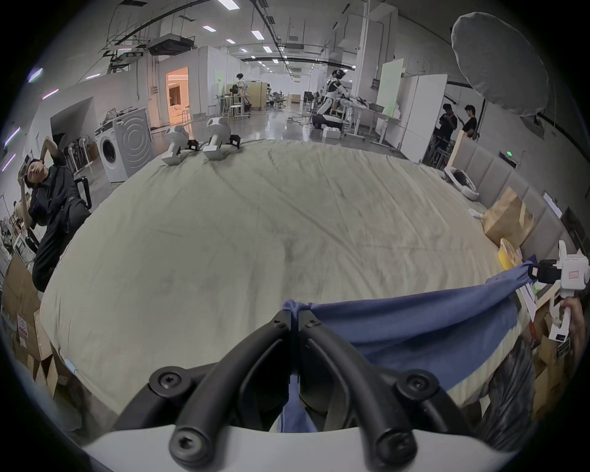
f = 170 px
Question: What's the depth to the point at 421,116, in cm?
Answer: I'd say 204.2 centimetres.

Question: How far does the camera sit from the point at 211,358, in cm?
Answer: Depth: 17.9 centimetres.

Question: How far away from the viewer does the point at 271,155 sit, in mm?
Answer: It's 703 millimetres away.

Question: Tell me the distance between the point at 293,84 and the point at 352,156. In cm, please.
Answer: roughly 664.0 centimetres

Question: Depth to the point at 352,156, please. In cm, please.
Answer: Its depth is about 79.6 centimetres.

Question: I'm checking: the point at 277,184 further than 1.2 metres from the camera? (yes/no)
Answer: No

